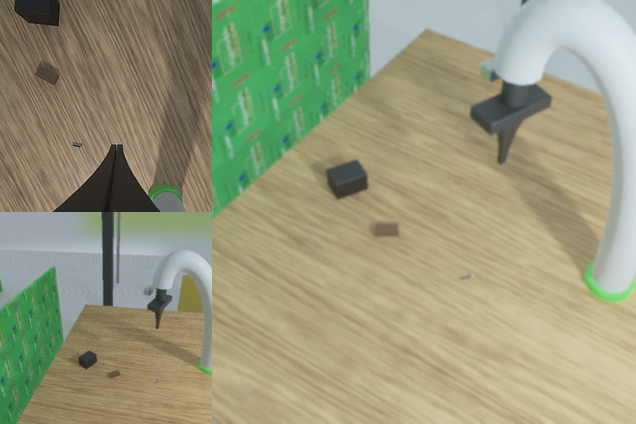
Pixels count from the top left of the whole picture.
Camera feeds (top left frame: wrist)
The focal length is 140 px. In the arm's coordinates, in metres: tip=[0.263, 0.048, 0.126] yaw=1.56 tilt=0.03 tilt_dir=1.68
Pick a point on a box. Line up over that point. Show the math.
Box: at (38, 11)
Where the gripper would land: (117, 119)
Gap right in the image ≈ -0.159 m
Gap up in the image ≈ 0.235 m
Image right, in the arm's axes = (cos(yaw), sin(yaw)) = (cos(1.56), sin(1.56)) = (0.011, 1.000)
Image up, in the arm's axes = (-sin(yaw), cos(yaw)) = (-1.000, 0.011)
Move = gap right × image right + gap up × image up = -0.159 × (0.011, 1.000) + 0.235 × (-1.000, 0.011) = (-0.237, -0.156) m
Goal = tip + move = (0.263, 0.048) + (-0.237, -0.156) = (0.026, -0.108) m
Length of the move = √((-0.237)² + (-0.156)²) = 0.284 m
Lined up before the move (within 0.02 m)? 0.284 ≥ 0.02, so no
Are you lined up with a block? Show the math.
Block: at (47, 76)
Where the gripper would land: (117, 119)
Gap right in the image ≈ -0.165 m
Gap up in the image ≈ 0.108 m
Image right, in the arm's axes = (cos(yaw), sin(yaw)) = (cos(1.56), sin(1.56)) = (0.011, 1.000)
Image up, in the arm's axes = (-sin(yaw), cos(yaw)) = (-1.000, 0.011)
Move = gap right × image right + gap up × image up = -0.165 × (0.011, 1.000) + 0.108 × (-1.000, 0.011) = (-0.110, -0.164) m
Goal = tip + move = (0.263, 0.048) + (-0.110, -0.164) = (0.153, -0.116) m
Length of the move = √((-0.110)² + (-0.164)²) = 0.197 m
Lined up (within 0.02 m)? 0.197 ≥ 0.02, so no
